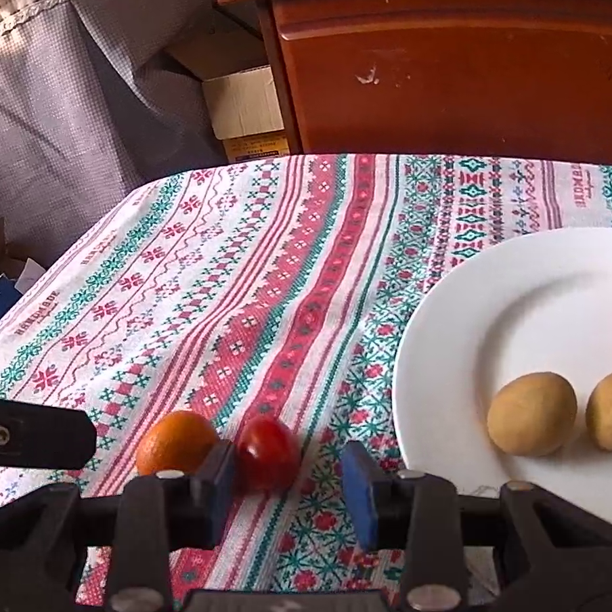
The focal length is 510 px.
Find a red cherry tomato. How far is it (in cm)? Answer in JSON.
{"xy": [269, 453], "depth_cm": 16.6}
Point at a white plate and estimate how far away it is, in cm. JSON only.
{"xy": [514, 304], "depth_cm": 20.1}
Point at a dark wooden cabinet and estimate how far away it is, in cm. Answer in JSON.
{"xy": [562, 55], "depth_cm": 24.0}
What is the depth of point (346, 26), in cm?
28.8
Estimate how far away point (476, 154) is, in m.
0.310
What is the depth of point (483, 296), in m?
0.204
